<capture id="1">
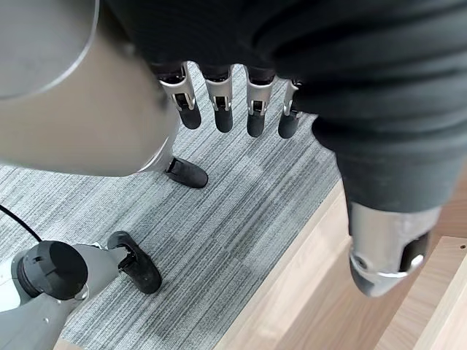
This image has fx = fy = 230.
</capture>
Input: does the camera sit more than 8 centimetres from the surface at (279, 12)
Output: No.
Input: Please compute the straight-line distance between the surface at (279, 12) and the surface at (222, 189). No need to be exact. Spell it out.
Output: Fifty-nine centimetres.
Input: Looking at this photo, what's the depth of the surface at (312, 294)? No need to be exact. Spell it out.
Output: Fifty-seven centimetres.
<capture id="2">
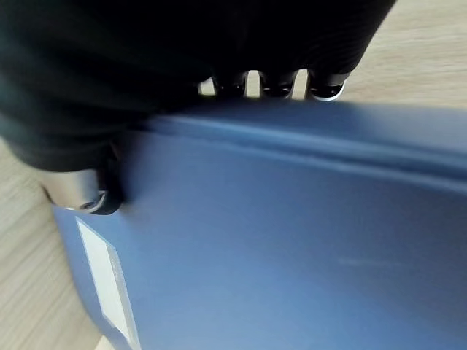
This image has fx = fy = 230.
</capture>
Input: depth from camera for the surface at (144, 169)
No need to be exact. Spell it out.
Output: Eight centimetres.
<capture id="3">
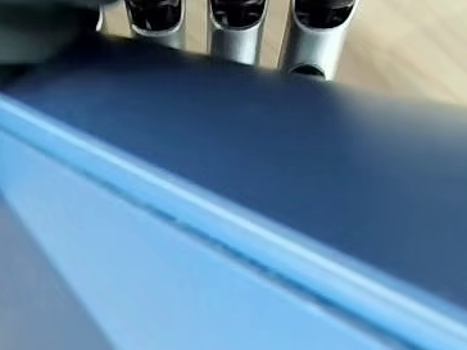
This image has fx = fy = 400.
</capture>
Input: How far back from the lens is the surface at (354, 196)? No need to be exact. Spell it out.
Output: Six centimetres.
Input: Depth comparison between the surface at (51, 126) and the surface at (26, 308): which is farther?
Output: The surface at (26, 308).
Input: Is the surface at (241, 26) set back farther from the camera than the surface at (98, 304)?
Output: Yes.
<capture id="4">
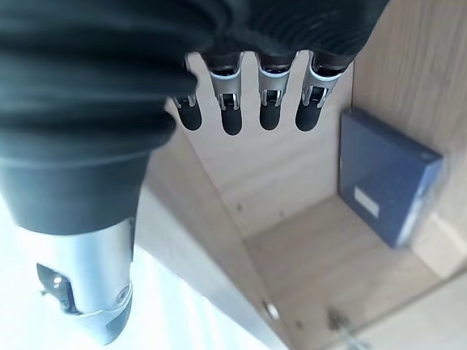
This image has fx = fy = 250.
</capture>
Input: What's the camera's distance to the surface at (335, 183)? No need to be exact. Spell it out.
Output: Sixty-eight centimetres.
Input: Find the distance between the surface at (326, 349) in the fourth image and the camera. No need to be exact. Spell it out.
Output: Fifty-three centimetres.
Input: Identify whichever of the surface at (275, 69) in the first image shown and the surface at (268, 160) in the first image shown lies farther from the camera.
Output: The surface at (268, 160) in the first image shown.
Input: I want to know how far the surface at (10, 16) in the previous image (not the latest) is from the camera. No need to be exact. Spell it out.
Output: Six centimetres.
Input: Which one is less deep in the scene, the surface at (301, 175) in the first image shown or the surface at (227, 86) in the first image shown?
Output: The surface at (227, 86) in the first image shown.
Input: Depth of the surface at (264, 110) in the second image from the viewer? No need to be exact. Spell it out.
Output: Seven centimetres.
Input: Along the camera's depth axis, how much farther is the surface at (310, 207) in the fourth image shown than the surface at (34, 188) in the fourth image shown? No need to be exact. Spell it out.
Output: Sixty-five centimetres.
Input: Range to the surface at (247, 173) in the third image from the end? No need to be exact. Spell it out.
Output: Six centimetres.
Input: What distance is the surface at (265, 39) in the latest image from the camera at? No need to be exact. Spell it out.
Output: Eight centimetres.
